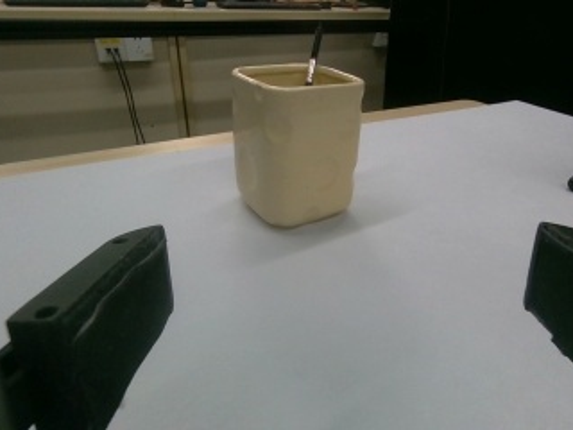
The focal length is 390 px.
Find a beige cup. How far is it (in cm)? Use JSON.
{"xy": [294, 120], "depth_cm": 25.6}
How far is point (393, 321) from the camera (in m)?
0.227
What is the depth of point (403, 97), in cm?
152.1
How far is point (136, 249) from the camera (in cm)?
8.1
